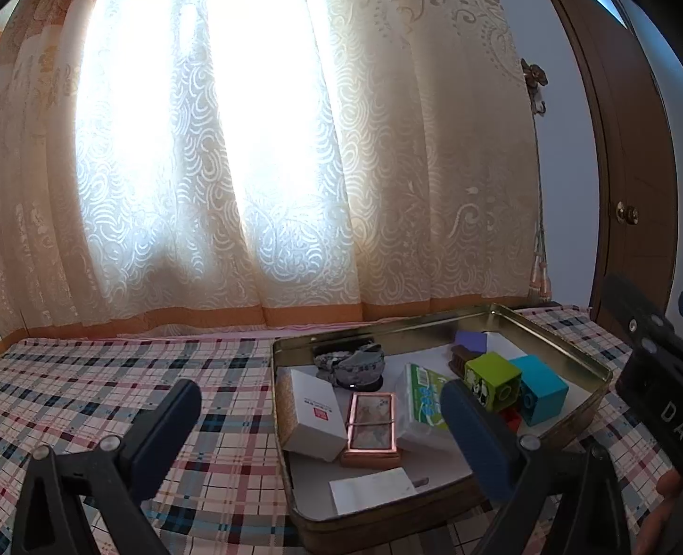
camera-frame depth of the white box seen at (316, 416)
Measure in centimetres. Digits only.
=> 18.1
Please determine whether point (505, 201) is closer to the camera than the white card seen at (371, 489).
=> no
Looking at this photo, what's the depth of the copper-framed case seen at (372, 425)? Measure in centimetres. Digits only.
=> 19.4
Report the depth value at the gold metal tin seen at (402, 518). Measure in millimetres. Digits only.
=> 105
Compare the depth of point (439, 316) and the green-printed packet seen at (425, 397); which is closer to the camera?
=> green-printed packet seen at (425, 397)
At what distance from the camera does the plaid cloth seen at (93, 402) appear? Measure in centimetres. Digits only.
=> 21.9
